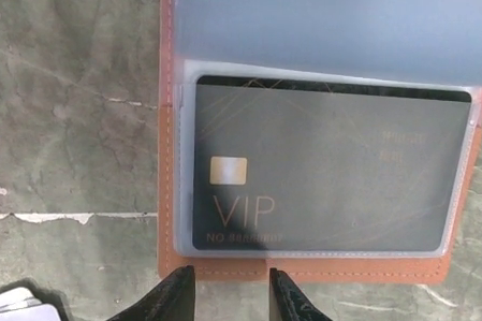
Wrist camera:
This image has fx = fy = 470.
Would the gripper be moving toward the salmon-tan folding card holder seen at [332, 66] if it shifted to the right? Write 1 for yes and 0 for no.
1
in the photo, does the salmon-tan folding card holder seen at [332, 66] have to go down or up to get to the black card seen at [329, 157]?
down
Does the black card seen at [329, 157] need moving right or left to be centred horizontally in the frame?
left
